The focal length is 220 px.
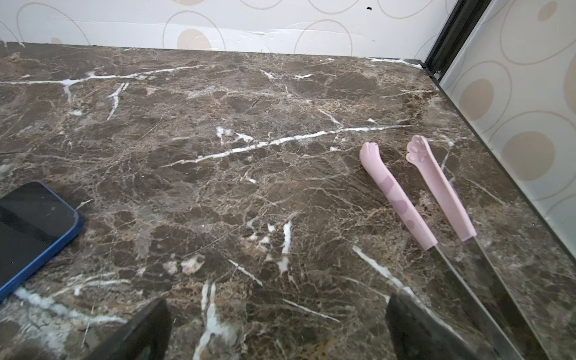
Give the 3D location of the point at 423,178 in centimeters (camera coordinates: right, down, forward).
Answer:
(13.2, -0.1, 22.4)

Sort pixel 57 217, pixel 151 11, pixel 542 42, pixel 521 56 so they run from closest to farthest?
pixel 57 217, pixel 542 42, pixel 521 56, pixel 151 11

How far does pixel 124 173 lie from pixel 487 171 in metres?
0.356

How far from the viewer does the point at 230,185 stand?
0.665ft

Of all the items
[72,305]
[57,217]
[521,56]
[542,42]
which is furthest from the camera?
[521,56]

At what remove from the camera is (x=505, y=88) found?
1.021ft

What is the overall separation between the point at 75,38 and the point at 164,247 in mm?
414

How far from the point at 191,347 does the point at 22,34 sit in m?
0.528

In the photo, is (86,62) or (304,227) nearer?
(304,227)

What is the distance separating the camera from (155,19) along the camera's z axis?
0.348m

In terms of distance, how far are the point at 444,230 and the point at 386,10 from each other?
0.330m

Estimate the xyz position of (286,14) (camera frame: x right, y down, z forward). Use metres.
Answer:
(-0.003, -0.245, 0.354)

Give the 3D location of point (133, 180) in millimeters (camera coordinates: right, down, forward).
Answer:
(-139, 0, 196)

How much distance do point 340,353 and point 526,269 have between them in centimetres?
16.2

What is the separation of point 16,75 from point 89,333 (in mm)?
335

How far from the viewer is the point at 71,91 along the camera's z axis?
10.29 inches

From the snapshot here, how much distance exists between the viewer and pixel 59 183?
0.188 m

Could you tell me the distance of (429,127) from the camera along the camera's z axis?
0.273 m

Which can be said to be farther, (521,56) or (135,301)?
(521,56)

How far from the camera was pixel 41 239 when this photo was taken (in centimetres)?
15.1

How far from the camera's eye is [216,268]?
161 mm

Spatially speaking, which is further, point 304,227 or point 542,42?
point 542,42

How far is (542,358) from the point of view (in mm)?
137
